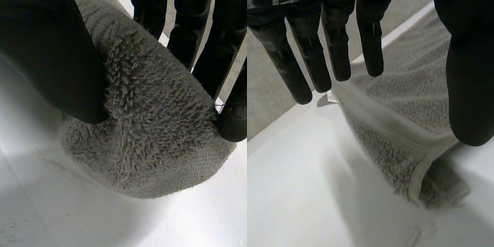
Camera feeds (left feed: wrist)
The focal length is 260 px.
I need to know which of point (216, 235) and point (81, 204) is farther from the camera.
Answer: Point (216, 235) is more distant.
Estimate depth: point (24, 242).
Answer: Estimated at 14.5 cm.
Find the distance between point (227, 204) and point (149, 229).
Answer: That's roughly 14.2 cm.
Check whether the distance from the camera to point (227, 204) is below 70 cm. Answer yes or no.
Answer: yes
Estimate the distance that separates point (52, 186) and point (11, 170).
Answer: ~2.7 cm
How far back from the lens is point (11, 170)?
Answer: Roughly 17.0 cm.
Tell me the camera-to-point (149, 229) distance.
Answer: It's about 20.3 cm away.
